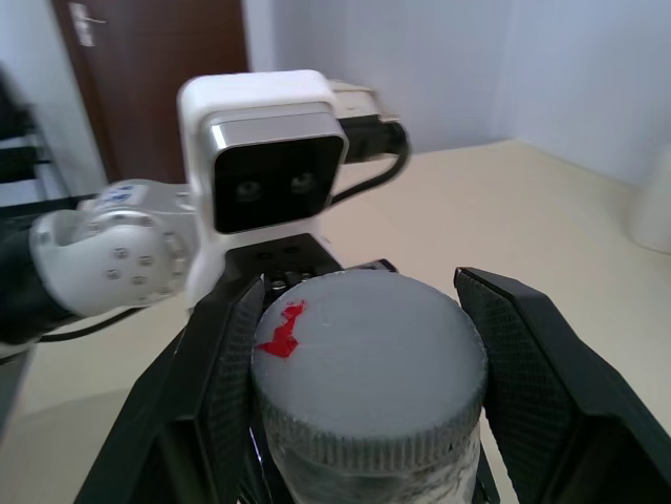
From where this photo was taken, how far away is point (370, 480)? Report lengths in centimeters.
7 cm.
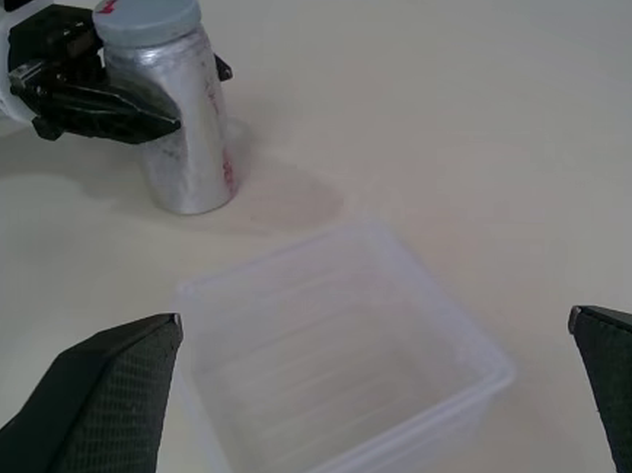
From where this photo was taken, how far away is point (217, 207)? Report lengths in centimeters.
34 cm.
